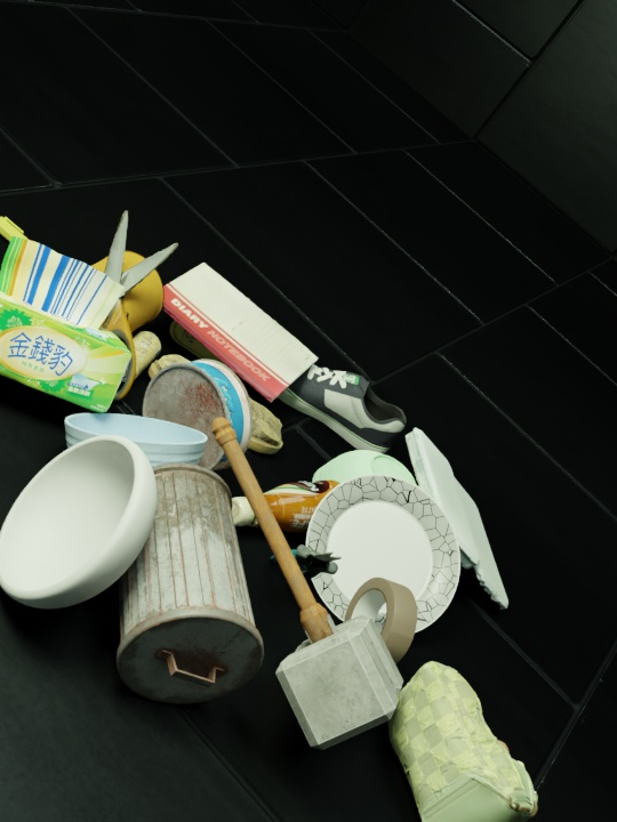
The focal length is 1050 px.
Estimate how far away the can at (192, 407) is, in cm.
119.2
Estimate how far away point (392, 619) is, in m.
1.114
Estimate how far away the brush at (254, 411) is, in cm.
131.5
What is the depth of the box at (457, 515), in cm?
136.3
